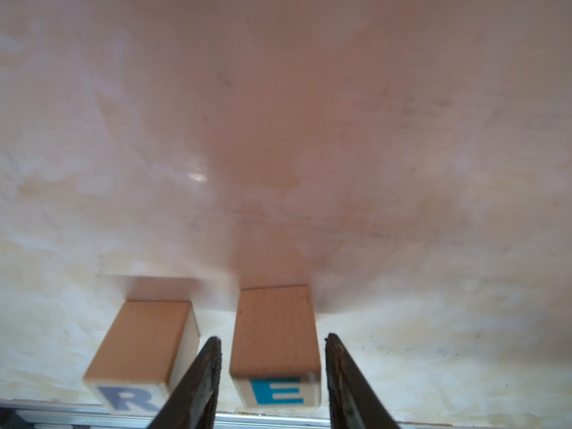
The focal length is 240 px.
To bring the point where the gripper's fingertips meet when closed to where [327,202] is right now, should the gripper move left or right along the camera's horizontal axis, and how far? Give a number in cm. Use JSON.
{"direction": "right", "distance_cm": 1.9}

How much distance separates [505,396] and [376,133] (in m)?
0.195

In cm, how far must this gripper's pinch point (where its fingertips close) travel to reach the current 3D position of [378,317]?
4.9

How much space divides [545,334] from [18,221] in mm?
220

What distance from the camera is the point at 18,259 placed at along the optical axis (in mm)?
84

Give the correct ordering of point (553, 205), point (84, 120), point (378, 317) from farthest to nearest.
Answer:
1. point (378, 317)
2. point (553, 205)
3. point (84, 120)

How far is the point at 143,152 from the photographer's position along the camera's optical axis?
63mm

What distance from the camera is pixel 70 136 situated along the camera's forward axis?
0.197ft

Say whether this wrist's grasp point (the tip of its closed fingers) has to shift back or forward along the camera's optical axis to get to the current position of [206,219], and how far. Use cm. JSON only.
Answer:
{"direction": "back", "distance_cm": 1.9}

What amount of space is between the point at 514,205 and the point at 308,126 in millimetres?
68

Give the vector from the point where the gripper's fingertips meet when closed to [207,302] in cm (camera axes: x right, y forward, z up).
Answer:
(-2.7, 0.6, 1.4)

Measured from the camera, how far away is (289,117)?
6.0 centimetres

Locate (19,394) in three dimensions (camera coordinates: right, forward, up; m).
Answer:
(-0.183, 0.153, -0.116)

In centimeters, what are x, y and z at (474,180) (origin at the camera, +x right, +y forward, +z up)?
(5.4, 7.2, 0.9)

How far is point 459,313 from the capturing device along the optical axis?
0.359ft

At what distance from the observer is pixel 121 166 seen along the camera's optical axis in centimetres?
6.5

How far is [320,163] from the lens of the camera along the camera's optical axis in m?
0.068

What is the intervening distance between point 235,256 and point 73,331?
99mm

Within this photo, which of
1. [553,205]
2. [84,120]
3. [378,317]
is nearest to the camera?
[84,120]

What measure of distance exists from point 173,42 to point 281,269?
72 mm

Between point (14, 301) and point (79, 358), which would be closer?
point (14, 301)

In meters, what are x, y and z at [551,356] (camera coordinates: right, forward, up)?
(0.134, 0.133, -0.068)

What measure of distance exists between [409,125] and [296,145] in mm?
29

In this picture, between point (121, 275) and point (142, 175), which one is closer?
point (142, 175)

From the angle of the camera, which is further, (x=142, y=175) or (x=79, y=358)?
(x=79, y=358)

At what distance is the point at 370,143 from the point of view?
0.213 ft

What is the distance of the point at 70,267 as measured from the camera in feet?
0.285
